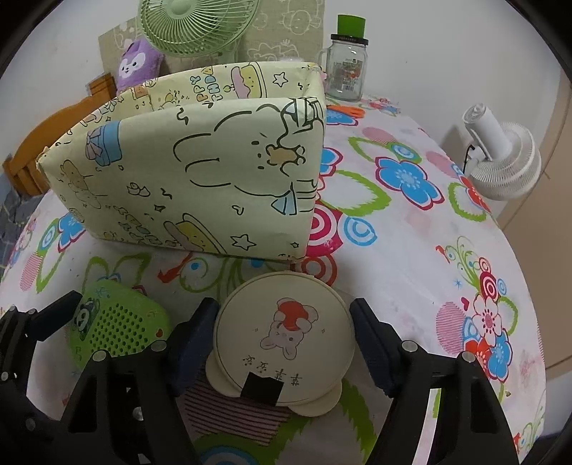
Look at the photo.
- pixel 116,276 camera range: 13.0 centimeters
- depth to the round case at 282,340: 10.2 centimeters
- pixel 129,98 observed depth: 14.8 centimeters
- measured distance the round case at 282,340 to pixel 129,98: 25.9 centimeters
